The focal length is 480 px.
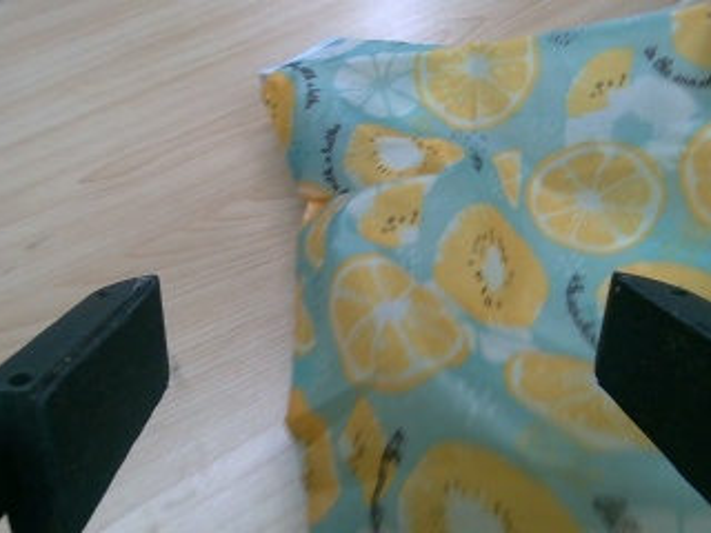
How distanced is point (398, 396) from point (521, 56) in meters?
0.165

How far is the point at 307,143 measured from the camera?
0.696 ft

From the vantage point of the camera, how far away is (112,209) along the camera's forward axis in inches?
9.21

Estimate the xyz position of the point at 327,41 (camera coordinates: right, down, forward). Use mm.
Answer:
(-17, -137, 293)

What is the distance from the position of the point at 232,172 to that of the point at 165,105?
65 millimetres

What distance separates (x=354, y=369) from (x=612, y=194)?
0.129 metres

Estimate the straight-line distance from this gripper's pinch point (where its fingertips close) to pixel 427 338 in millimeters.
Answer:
32

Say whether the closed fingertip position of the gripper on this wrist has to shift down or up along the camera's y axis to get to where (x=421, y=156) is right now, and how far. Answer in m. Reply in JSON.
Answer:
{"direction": "up", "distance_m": 0.051}

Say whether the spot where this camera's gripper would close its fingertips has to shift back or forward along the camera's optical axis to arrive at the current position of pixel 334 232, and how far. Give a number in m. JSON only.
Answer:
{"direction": "forward", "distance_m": 0.053}

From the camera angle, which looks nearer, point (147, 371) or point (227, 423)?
point (147, 371)

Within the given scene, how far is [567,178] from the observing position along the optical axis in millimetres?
202

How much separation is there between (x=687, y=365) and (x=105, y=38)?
0.341 meters

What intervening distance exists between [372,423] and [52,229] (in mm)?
190

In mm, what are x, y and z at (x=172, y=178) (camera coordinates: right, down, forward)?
(-95, -45, 244)

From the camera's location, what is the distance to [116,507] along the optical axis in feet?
0.567

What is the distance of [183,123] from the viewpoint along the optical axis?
0.261 metres

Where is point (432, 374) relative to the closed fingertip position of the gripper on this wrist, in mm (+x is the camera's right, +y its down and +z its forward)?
(17, 21, 17)

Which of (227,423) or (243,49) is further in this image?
(243,49)

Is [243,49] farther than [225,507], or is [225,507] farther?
[243,49]

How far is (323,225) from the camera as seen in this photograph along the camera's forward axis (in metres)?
0.177

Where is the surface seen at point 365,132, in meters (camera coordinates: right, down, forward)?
(0.004, -0.057, 0.204)

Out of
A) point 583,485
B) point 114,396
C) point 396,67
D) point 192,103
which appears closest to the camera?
point 114,396

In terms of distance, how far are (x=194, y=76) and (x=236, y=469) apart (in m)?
0.219

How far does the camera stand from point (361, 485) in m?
0.135

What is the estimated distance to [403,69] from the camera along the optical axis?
0.224m

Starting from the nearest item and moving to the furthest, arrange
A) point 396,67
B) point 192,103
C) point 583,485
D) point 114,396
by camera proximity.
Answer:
point 114,396 → point 583,485 → point 396,67 → point 192,103

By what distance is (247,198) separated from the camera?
0.238m
